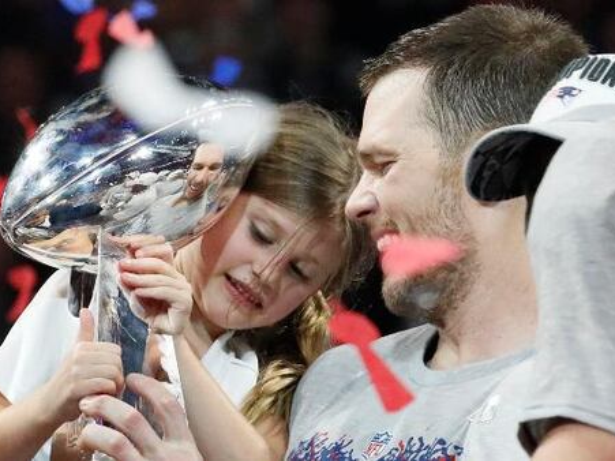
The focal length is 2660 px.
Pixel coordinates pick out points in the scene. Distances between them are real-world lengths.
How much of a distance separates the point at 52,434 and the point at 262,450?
34cm

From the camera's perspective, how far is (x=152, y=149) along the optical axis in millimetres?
3290

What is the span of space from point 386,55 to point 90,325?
81 centimetres

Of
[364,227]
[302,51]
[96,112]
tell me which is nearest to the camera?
[96,112]

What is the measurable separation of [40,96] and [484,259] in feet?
11.9

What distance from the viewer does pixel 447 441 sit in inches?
122

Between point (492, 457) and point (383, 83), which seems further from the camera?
point (383, 83)

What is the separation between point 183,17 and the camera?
704 cm

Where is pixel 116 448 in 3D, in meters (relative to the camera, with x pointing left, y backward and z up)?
(0.21, -2.93, -0.24)

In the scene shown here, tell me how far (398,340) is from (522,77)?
1.34 feet

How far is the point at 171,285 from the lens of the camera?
3.24 meters

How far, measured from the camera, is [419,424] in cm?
320

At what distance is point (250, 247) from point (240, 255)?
0.8 inches

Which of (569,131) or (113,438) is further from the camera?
(113,438)

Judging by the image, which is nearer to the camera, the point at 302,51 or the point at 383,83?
the point at 383,83

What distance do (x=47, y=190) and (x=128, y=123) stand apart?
247 millimetres

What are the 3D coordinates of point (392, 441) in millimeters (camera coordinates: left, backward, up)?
(-102, -3194, -253)

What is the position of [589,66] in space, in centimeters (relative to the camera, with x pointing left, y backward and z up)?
(-35, -329, 20)

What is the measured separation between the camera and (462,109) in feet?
11.9

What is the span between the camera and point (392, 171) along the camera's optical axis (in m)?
3.59

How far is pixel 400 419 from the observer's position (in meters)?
3.28

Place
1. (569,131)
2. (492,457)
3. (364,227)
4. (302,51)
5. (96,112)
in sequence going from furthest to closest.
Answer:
(302,51) → (364,227) → (96,112) → (492,457) → (569,131)

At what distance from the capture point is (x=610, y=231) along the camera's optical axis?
1.54 metres
